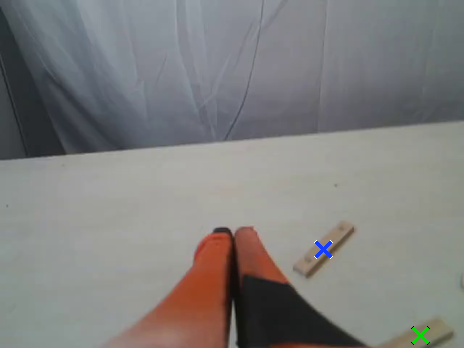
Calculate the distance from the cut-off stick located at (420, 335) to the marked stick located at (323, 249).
Around 0.128 metres
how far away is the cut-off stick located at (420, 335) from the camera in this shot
Around 0.321 metres
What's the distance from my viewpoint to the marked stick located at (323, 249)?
Around 0.421 metres
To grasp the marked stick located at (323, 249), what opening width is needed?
Around 0.022 metres
